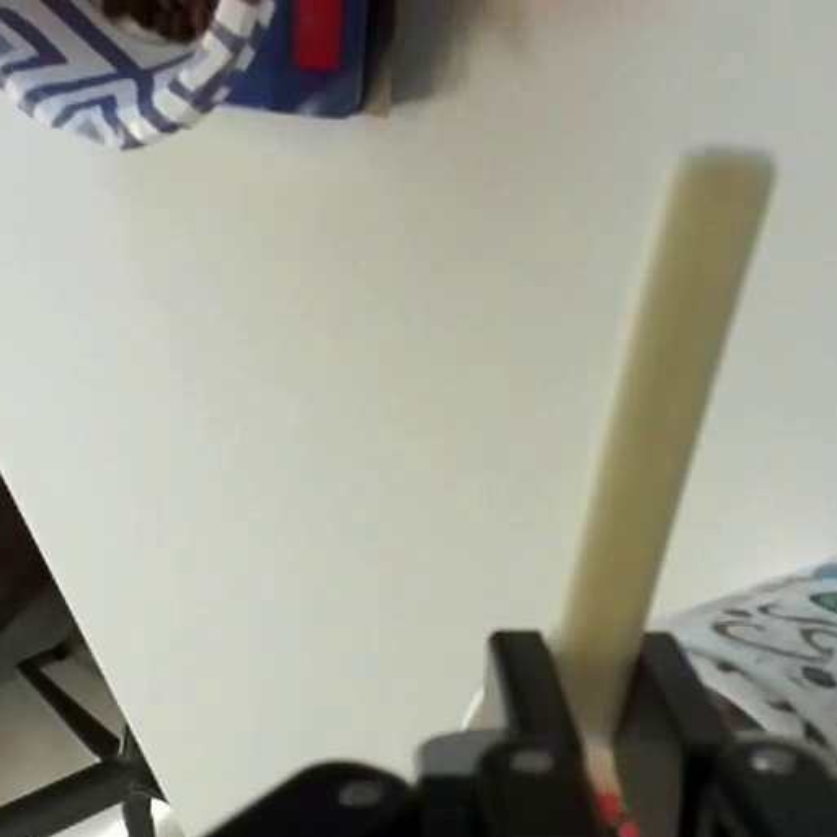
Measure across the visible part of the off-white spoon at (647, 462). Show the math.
Physical size ≈ 1.1 cm
Edge pixels: (599, 449), (687, 473)
Apparent size = √((687 - 599)² + (473 - 449)²) = 91 px
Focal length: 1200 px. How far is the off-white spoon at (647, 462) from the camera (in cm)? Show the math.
Depth = focal length · physical size / apparent size = 1200 · 1.1 / 91 = 14.5 cm
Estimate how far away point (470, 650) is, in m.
0.406
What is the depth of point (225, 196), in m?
0.423
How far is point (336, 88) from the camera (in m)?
0.334
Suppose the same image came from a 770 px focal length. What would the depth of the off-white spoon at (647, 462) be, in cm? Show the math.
Depth = focal length · physical size / apparent size = 770 · 1.1 / 91 = 9.3 cm
